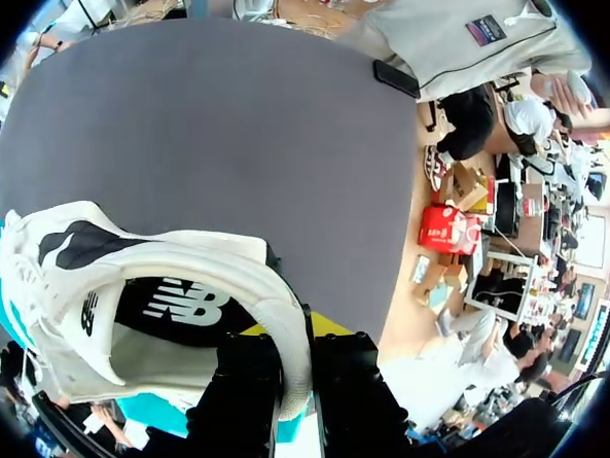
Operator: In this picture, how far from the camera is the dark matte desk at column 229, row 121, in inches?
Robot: 14.4
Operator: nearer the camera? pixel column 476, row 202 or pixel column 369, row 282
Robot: pixel column 369, row 282
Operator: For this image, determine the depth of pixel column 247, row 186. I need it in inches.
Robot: 15.1
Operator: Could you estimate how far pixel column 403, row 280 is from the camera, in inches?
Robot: 55.9
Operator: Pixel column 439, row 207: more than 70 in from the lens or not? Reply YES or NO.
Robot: NO
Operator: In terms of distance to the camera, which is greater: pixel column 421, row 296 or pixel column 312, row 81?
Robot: pixel column 421, row 296
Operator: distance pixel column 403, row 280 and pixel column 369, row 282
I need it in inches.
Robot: 44.6
